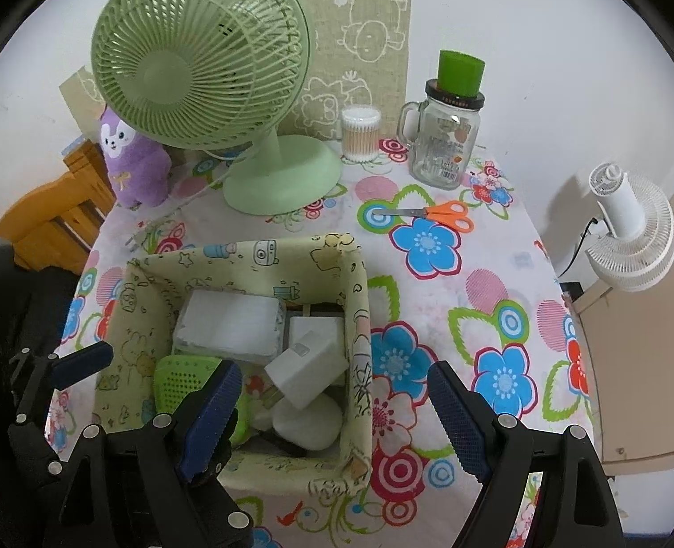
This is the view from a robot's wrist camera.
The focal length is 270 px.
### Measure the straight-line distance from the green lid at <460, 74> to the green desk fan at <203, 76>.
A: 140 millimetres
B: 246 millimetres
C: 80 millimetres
B

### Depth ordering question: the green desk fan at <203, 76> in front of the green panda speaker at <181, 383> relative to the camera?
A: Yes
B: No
A

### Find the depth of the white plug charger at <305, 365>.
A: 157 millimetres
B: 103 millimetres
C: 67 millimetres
A

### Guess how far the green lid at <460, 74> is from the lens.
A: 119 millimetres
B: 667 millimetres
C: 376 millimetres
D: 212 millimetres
D

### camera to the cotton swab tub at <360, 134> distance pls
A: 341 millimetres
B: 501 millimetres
A

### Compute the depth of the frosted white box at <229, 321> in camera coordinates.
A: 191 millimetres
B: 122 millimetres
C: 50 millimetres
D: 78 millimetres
A

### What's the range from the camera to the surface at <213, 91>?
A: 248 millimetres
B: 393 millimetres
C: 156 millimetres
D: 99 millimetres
C

